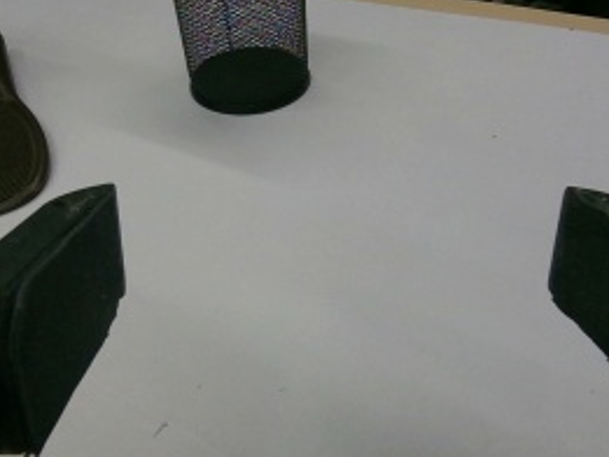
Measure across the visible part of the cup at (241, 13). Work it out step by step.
Real size ≈ 7.4 cm
Edge pixels: (178, 13), (304, 13)
Size in pixels = 304 − 178 = 126 px
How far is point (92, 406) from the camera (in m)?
0.181
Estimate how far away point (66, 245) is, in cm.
7.4
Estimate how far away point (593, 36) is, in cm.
37.9
